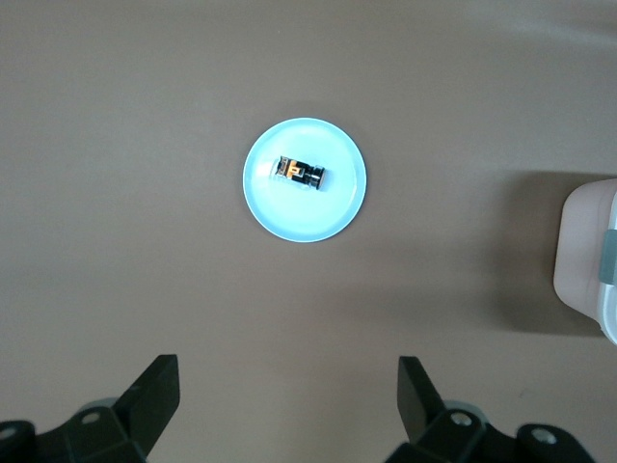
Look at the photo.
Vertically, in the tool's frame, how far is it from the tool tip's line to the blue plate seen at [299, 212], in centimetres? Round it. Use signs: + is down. -6
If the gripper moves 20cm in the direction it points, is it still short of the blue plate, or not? Yep
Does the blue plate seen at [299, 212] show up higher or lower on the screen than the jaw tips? Higher
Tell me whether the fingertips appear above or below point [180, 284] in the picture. Below
